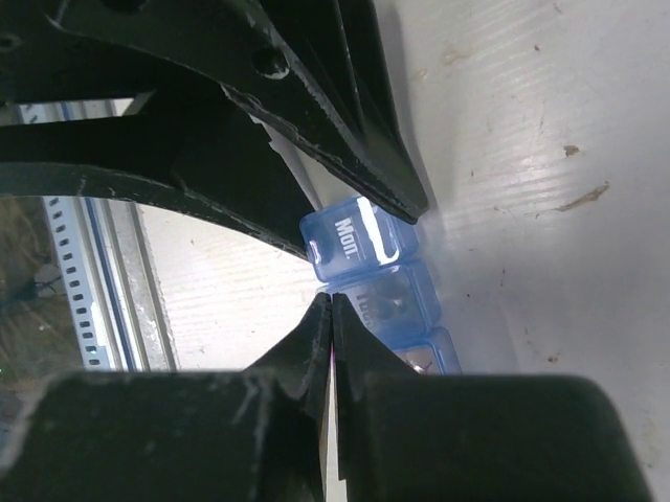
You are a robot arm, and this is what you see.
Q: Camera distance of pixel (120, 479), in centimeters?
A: 2.9cm
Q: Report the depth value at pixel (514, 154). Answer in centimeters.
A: 14.1cm
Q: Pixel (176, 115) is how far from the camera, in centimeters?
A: 14.1cm
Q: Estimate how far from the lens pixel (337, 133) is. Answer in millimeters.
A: 114mm
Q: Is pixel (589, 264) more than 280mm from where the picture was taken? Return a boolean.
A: false
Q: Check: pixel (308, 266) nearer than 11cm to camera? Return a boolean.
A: false
